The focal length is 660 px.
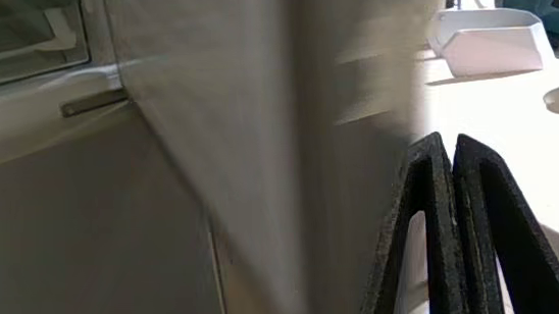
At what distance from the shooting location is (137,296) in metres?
0.884

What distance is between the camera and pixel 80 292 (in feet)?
2.745

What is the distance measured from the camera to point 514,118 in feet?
2.016

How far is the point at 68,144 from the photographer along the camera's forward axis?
76.1cm

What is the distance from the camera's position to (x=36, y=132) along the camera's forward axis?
2.424 ft

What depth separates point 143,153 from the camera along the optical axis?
2.665ft

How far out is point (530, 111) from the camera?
62.4cm

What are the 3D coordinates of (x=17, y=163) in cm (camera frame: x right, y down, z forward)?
(-26.9, 0.8, 74.0)

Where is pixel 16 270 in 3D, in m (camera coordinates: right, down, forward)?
(-0.287, 0.128, 0.780)

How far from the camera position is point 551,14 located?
2.468ft

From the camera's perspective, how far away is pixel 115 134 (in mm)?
786

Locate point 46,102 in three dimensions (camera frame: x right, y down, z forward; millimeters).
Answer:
(-238, -56, 733)
